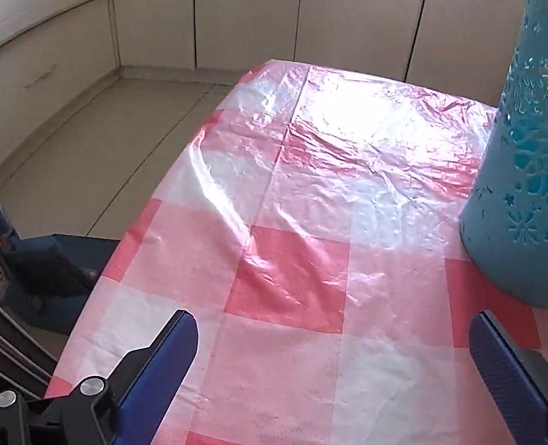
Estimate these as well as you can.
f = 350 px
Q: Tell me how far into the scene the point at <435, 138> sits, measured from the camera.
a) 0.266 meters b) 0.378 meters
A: a
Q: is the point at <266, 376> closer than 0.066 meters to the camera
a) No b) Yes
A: a
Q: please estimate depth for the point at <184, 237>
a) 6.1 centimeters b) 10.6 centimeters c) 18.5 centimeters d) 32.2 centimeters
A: c
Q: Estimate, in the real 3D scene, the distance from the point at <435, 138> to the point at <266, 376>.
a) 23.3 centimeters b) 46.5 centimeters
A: a
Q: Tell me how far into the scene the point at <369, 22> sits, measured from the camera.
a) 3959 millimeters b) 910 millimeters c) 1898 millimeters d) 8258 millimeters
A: b
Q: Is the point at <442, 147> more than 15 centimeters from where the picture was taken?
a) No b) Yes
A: b
